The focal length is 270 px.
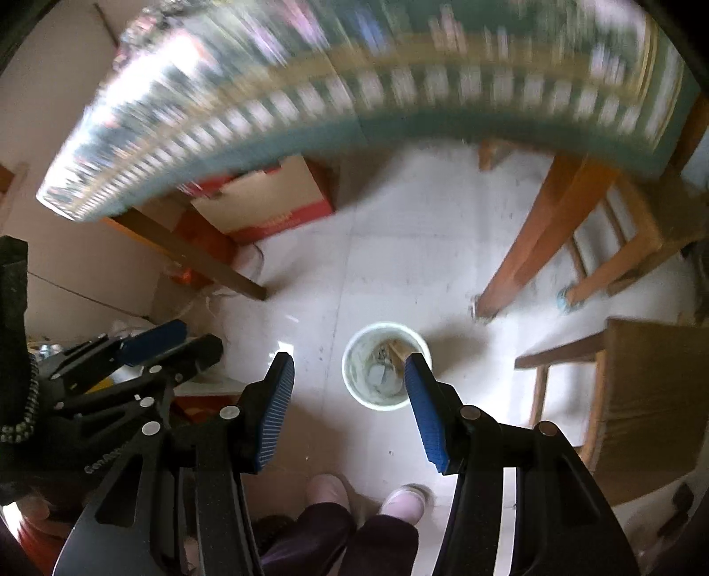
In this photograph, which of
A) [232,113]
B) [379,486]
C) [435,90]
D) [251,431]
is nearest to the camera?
[251,431]

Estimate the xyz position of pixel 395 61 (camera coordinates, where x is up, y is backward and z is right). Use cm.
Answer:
(10.6, -9.0, 2.2)

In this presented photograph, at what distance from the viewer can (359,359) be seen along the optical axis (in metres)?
0.607

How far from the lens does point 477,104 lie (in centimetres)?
10.2

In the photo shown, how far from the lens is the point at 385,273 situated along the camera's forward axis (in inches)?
30.45

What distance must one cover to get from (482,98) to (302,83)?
0.091 meters

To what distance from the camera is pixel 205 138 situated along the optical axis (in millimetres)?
149

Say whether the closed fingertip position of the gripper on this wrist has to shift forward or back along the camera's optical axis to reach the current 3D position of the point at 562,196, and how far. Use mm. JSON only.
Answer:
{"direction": "forward", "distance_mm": 47}

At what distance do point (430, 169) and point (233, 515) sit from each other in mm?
974

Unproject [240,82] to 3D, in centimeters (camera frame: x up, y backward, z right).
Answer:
(11.3, -10.6, -5.7)

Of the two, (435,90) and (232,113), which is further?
(232,113)

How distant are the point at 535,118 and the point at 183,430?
20.6 cm

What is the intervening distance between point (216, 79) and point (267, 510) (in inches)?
39.13

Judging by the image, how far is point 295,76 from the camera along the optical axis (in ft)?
0.341

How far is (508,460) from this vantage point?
2.38 inches

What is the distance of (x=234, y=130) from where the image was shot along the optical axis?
0.144 metres

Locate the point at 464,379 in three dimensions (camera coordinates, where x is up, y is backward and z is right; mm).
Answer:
(-223, -630, 302)

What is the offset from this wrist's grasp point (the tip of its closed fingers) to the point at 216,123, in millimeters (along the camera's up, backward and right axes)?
(146, -7, -85)

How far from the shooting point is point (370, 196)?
0.864 meters

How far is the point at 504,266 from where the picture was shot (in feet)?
1.299

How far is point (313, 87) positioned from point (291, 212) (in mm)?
738

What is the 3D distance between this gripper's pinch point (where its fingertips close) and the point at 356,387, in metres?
0.459

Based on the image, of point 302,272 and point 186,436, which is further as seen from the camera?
point 302,272

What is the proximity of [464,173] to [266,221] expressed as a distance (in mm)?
677

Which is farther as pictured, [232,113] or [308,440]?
[308,440]

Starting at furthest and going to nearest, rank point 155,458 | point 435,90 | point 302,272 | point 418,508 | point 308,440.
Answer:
1. point 302,272
2. point 308,440
3. point 418,508
4. point 435,90
5. point 155,458

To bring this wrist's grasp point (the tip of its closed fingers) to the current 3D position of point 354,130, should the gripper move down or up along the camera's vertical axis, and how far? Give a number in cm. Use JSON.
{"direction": "up", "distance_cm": 13.1}
